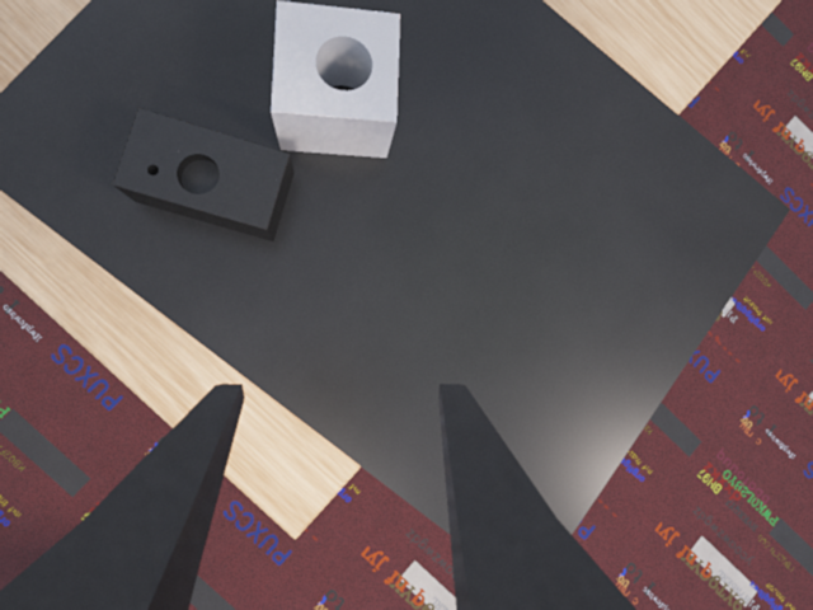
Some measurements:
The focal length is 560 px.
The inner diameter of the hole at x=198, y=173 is 2.2 centimetres.
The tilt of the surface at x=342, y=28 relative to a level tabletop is 0°.
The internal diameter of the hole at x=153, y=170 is 0.6 centimetres.
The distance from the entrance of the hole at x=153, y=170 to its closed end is 0.9 centimetres.
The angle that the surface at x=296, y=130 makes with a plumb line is 0°.
